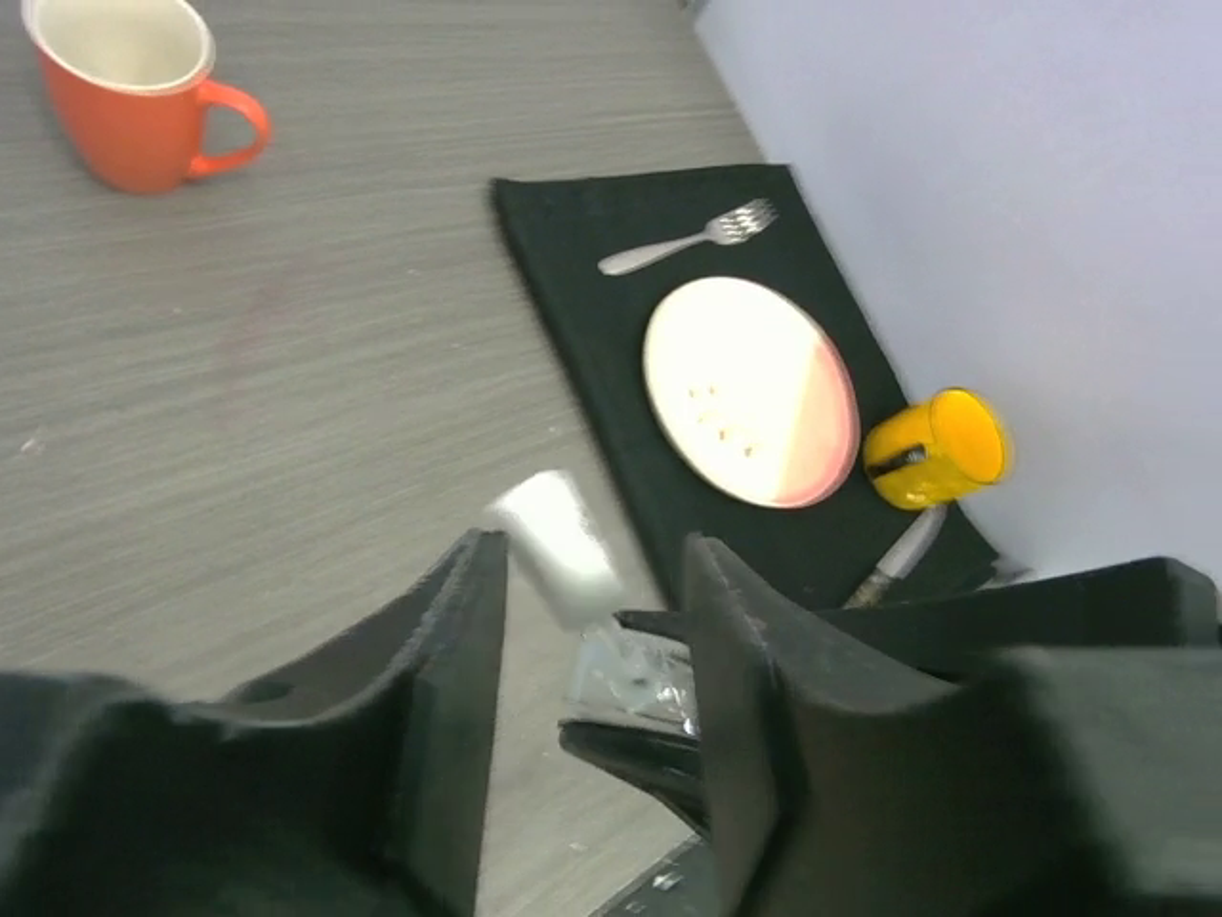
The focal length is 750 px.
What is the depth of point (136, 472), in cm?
41.5
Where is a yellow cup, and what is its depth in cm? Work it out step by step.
Location: (944, 447)
Edges: (874, 484), (1000, 421)
Size in the image = sqrt((1000 - 874)**2 + (484 - 421)**2) = 141 px
Real size ~ 11.9 cm
Depth = focal length * real size / size in the image = 750 * 11.9 / 141 = 63.3 cm
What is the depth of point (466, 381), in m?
0.529
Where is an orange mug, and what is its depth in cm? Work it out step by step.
Location: (134, 94)
Edges: (56, 109), (215, 55)
Size in the image = sqrt((215 - 56)**2 + (109 - 55)**2) = 168 px
Real size ~ 9.0 cm
Depth = focal length * real size / size in the image = 750 * 9.0 / 168 = 40.2 cm
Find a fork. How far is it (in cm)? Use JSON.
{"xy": [753, 218], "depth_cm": 71.2}
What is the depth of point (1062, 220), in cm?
62.3
